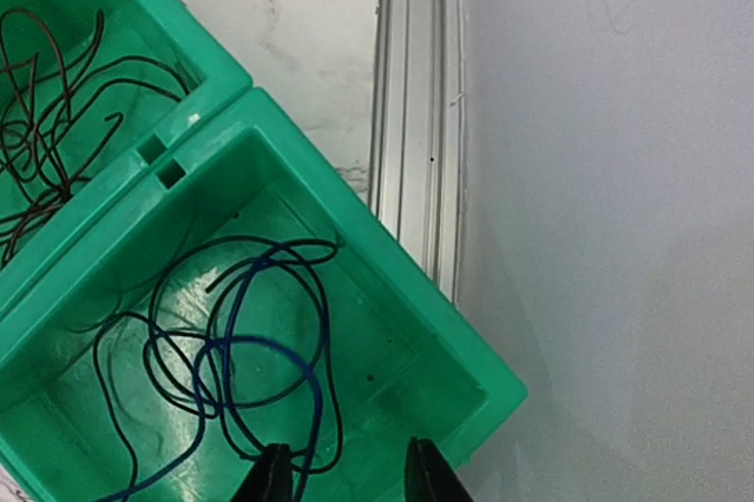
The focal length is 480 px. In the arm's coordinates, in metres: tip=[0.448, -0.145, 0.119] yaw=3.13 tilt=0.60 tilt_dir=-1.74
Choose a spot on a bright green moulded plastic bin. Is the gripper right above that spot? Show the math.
Bright green moulded plastic bin: pixel (404, 380)
Spot straight below the gripper: (321, 378)
Offset right in the picture: about 0.035 m
Offset up in the picture: about -0.001 m
Picture right, in the arm's axes = (cos(yaw), sin(yaw)) = (cos(3.13), sin(3.13)) = (-1.000, 0.012)
Picture up, in the arm's axes = (-sin(yaw), cos(yaw)) = (-0.012, -1.000)
Move = offset right * picture right + offset up * picture up = 0.035 * (-1.000, 0.012) + (-0.001) * (-0.012, -1.000) = (-0.035, 0.001) m
Target = tip + move = (0.448, -0.145) + (-0.035, 0.001) = (0.413, -0.144) m
Length of the move = sqrt((-0.035)^2 + 0.001^2) = 0.035 m
Lined up (within 0.02 m)? 0.035 >= 0.02, so no
